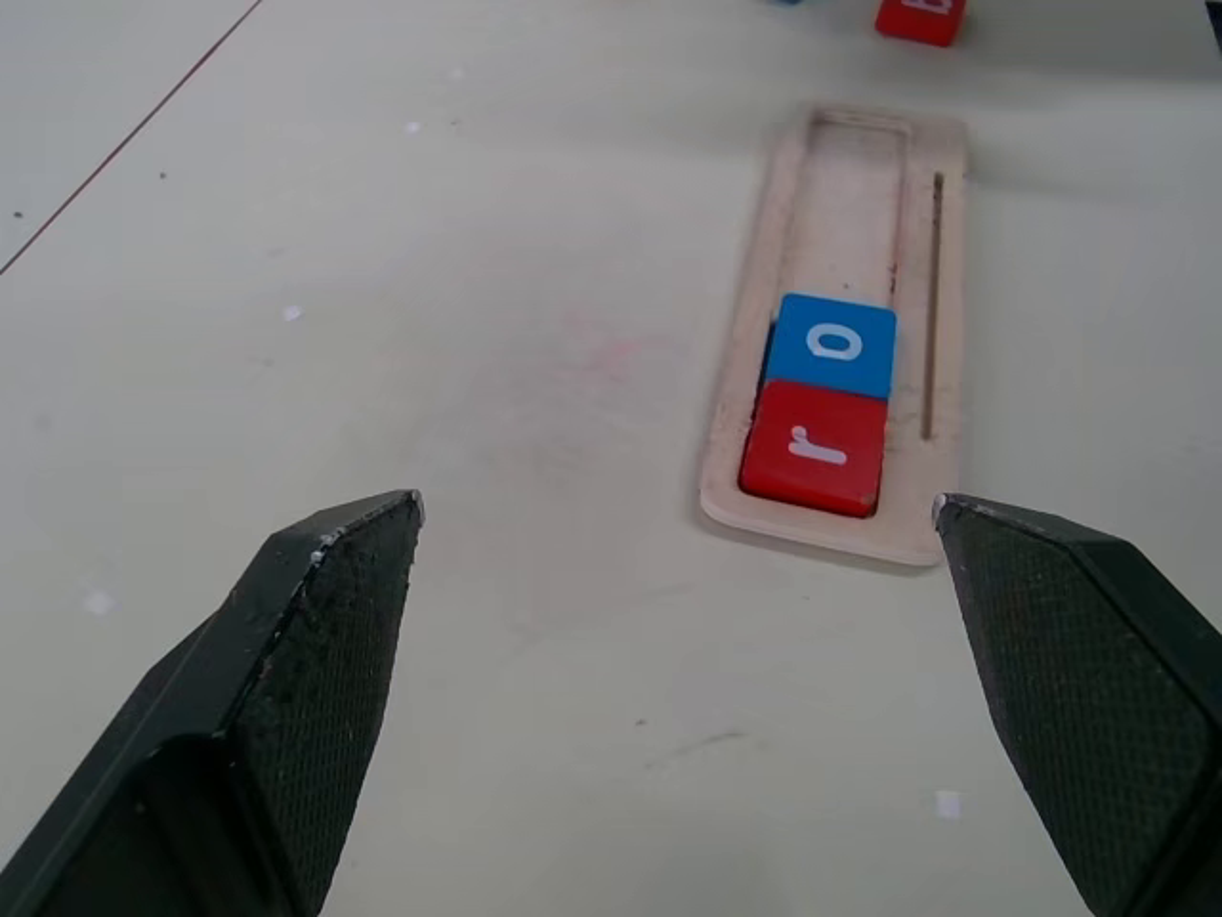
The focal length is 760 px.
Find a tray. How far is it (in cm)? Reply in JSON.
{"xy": [841, 191], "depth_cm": 23.3}
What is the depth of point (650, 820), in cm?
14.0
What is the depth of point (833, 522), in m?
0.17
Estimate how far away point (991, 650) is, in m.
0.09
